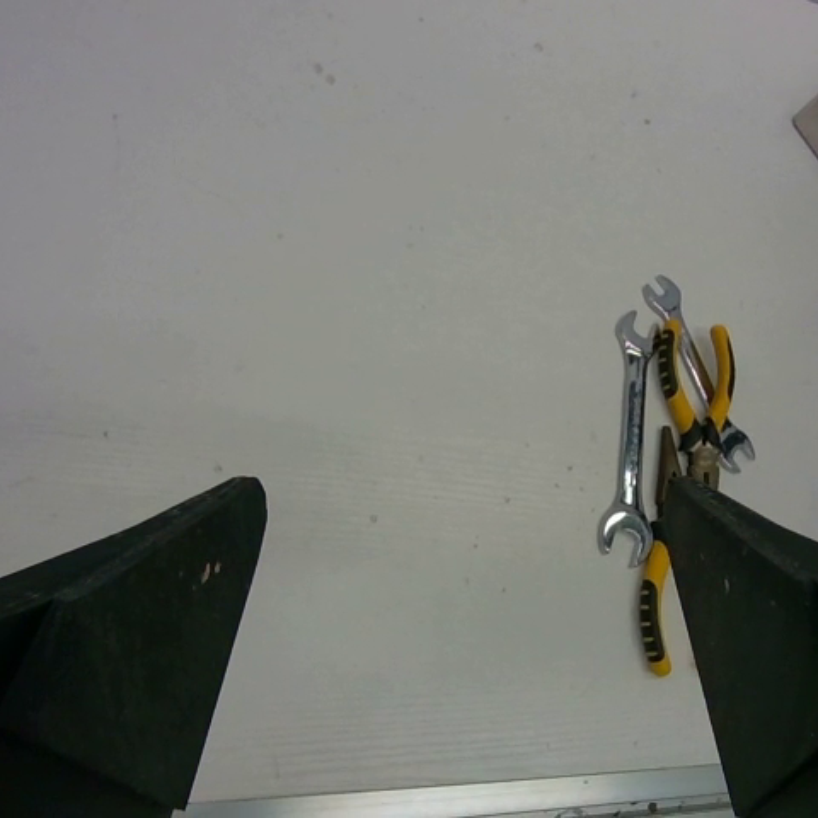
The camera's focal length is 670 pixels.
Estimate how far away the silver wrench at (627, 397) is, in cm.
48.7
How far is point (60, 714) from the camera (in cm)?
8.0
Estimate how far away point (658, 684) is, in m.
0.426
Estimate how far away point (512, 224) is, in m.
0.479
